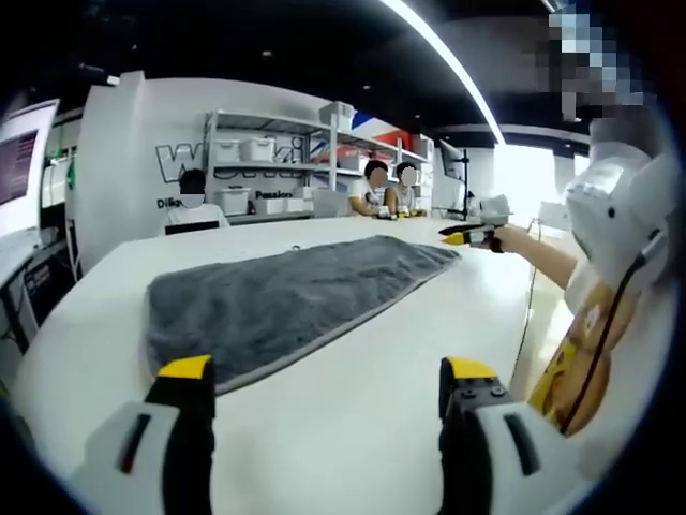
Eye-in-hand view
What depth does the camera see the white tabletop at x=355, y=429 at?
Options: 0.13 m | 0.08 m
0.13 m
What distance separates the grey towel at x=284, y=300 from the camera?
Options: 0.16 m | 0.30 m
0.30 m
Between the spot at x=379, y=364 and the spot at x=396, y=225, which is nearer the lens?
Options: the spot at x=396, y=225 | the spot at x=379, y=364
the spot at x=379, y=364
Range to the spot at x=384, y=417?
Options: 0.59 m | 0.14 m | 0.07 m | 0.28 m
0.14 m
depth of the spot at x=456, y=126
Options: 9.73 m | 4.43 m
4.43 m
